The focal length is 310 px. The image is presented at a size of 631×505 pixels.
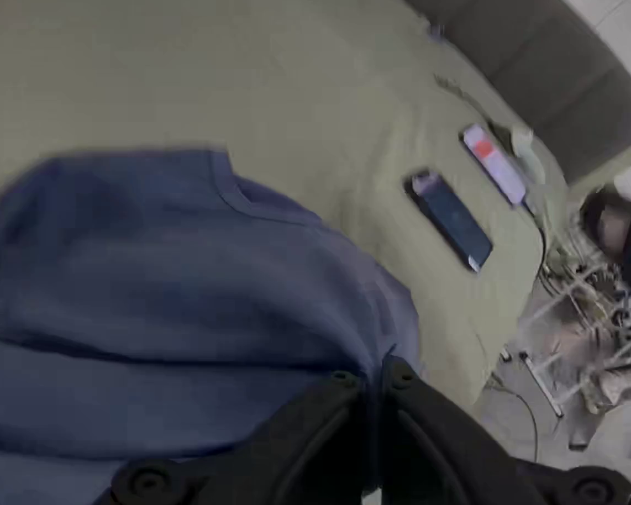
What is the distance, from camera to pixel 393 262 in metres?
0.303

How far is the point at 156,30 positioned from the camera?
294mm

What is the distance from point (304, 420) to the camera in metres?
0.077

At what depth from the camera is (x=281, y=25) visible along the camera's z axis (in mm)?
378

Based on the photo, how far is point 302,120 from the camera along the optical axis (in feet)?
1.066

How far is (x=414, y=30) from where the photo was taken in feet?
1.688

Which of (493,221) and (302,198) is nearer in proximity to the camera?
(302,198)

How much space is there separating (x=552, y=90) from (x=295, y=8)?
0.536 metres

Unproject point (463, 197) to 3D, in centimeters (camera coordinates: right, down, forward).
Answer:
(20.4, -7.6, 39.6)

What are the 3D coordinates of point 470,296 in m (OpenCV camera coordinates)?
(0.178, 0.054, 0.333)

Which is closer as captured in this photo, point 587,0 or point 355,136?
point 355,136

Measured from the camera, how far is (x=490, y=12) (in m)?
0.461

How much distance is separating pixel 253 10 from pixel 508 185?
19.84 inches

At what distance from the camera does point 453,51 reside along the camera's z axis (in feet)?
1.783

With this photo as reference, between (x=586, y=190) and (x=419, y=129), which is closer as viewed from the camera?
(x=419, y=129)

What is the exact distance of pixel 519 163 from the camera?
1.628 ft

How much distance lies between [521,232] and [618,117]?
36.0cm

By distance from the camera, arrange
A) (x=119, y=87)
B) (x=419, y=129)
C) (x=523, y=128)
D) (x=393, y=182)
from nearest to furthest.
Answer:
(x=119, y=87) < (x=393, y=182) < (x=419, y=129) < (x=523, y=128)

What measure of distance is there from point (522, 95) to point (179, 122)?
2.149ft

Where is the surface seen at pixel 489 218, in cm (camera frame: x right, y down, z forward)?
(25.1, -4.8, 40.6)

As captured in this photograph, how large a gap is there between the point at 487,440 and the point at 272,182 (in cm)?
26.3

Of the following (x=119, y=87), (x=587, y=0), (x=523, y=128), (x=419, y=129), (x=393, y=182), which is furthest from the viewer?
(x=587, y=0)

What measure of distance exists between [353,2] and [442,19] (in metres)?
0.230
